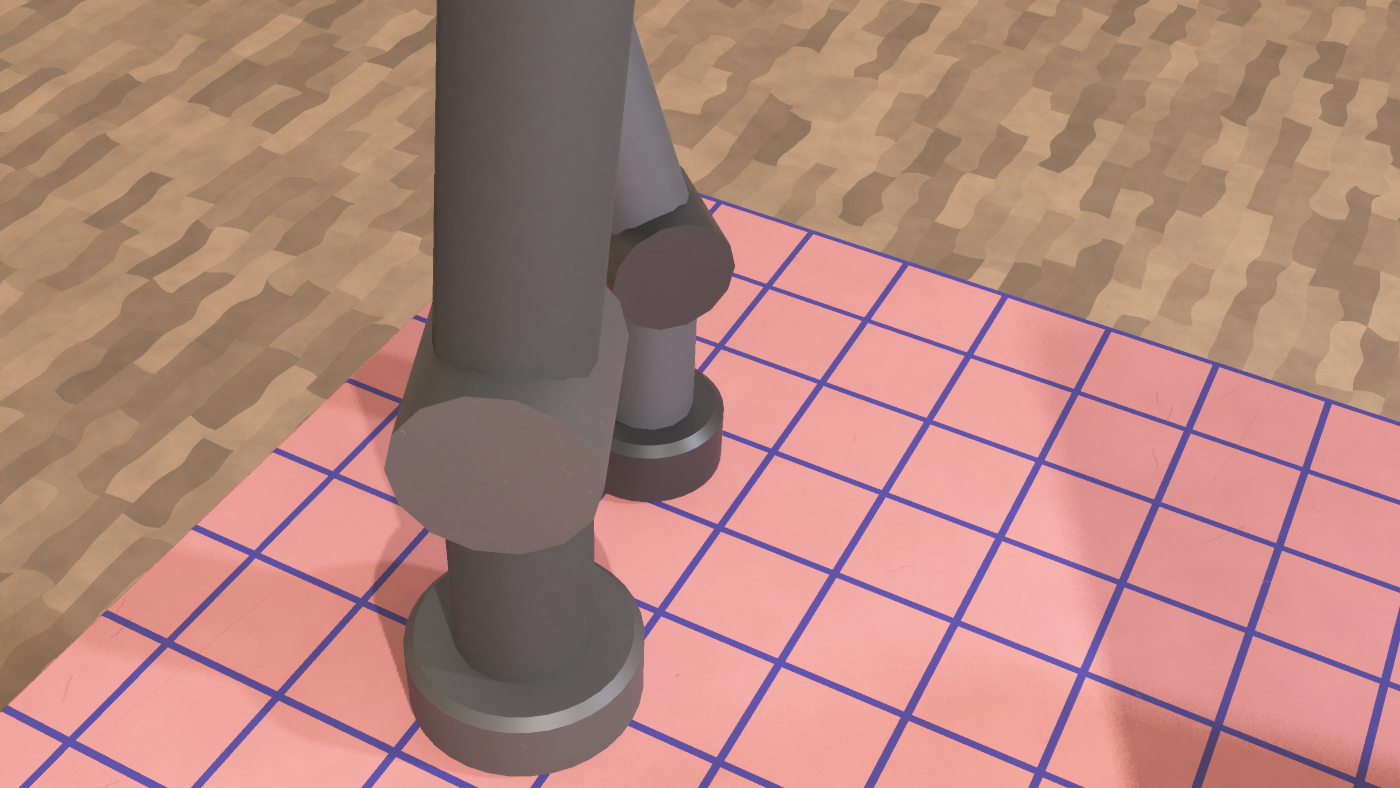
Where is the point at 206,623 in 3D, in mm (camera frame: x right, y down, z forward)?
(-203, 94, 679)

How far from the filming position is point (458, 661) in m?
0.625

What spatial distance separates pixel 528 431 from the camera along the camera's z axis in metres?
0.516

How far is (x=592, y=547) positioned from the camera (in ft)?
1.978

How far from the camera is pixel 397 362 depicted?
2.642 feet

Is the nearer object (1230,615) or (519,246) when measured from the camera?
(519,246)

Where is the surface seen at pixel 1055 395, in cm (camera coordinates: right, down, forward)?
(17.3, 0.1, 80.5)

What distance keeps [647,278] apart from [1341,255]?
5.489 feet

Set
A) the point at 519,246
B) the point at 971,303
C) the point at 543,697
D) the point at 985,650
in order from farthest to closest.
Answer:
the point at 971,303
the point at 985,650
the point at 543,697
the point at 519,246

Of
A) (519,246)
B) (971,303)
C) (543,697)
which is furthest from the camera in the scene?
(971,303)

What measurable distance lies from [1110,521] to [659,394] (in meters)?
0.212

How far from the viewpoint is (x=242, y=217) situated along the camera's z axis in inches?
81.59

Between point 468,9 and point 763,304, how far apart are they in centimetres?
42.7

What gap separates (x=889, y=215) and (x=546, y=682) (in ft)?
5.167

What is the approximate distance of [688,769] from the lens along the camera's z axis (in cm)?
63.4

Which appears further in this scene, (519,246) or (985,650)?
(985,650)

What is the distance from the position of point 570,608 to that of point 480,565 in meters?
0.042

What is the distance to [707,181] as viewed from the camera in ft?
7.118

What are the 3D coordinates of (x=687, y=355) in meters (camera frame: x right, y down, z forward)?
(-0.005, -0.016, 0.708)

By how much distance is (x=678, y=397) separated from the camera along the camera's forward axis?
2.360 feet

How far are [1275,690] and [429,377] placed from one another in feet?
1.233

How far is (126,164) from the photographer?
7.051ft
